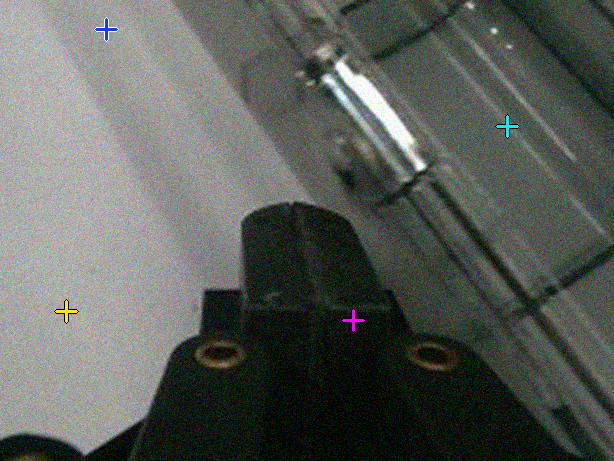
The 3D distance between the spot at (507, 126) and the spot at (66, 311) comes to 10 cm.
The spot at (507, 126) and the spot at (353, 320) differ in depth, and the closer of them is the spot at (353, 320).
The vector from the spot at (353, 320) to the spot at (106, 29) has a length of 10 cm.
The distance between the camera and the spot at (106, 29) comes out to 14 cm.
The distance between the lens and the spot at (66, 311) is 12 cm.
